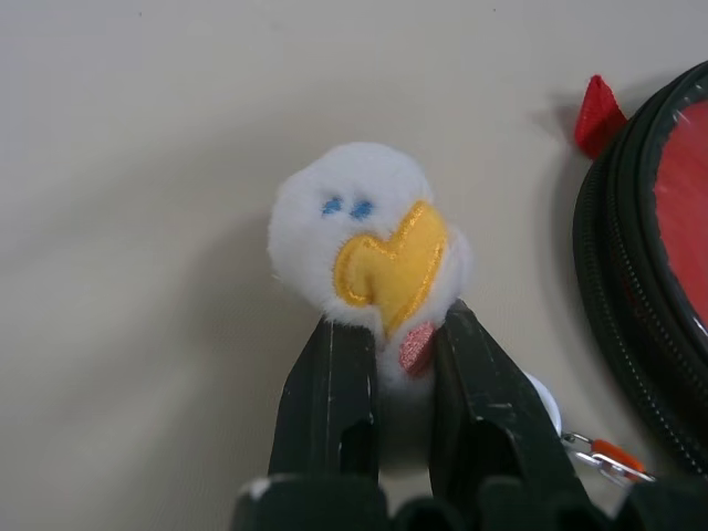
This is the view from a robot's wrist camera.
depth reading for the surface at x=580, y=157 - 155 mm.
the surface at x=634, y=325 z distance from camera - 113 mm.
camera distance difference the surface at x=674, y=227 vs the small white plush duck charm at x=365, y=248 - 52 mm.
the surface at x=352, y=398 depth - 61 mm.
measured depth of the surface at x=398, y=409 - 72 mm.
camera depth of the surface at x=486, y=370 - 67 mm.
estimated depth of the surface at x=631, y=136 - 131 mm.
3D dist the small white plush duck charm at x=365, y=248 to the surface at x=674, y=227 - 106 mm.
